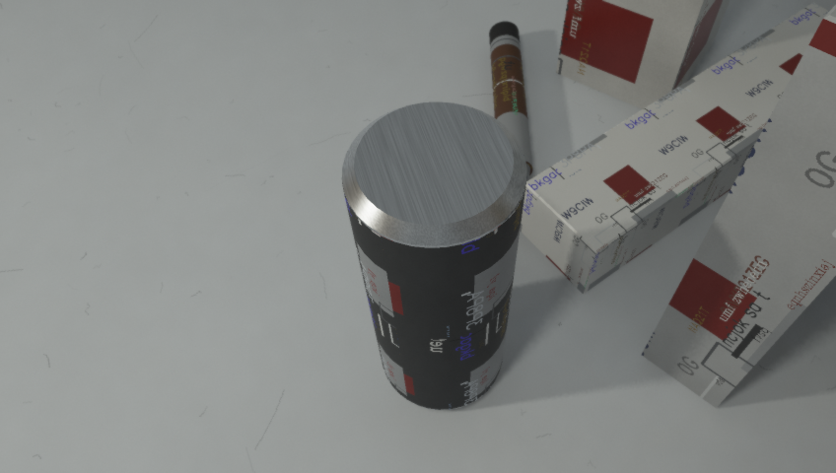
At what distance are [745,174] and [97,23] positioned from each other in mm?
410

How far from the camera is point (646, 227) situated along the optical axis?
0.30 m

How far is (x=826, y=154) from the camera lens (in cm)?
17.2

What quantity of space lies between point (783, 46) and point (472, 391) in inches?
9.48

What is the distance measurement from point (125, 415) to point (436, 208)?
0.630ft

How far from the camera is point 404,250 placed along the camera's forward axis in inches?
7.32

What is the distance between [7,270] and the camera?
1.117 ft

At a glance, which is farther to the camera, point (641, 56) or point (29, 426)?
point (641, 56)

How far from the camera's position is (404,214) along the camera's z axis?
0.18 meters

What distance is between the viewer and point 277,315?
0.32 meters

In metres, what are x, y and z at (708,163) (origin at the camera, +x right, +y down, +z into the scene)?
(0.132, -0.033, 0.310)

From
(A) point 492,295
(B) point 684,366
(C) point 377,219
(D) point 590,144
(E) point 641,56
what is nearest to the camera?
(C) point 377,219

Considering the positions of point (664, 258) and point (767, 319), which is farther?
point (664, 258)

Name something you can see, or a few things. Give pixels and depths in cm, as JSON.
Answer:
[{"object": "marker", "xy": [510, 85], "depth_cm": 37.1}]

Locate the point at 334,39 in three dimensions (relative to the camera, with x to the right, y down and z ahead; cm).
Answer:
(-5.2, -12.2, 42.5)

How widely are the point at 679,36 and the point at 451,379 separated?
0.20m

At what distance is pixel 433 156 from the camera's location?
194 millimetres

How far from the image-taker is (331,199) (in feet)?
1.17
